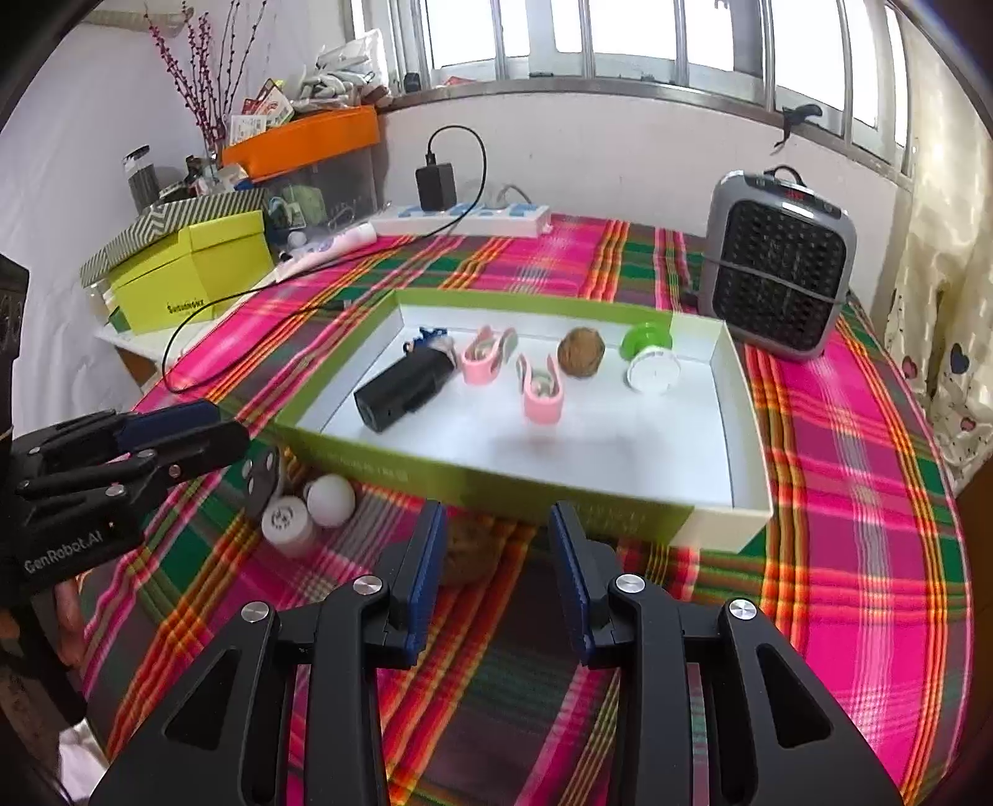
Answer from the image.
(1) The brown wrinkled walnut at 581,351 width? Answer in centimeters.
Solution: Approx. 2.7 cm.
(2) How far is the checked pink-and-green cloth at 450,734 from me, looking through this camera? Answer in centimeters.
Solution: Approx. 10.6 cm.
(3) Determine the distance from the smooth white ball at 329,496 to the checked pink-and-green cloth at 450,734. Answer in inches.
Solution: Approx. 4.6 in.
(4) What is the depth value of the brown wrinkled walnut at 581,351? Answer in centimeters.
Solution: Approx. 21.8 cm.
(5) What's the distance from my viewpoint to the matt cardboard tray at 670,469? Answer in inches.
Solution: Approx. 7.2 in.
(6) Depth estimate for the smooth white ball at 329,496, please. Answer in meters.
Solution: Approx. 0.165 m.
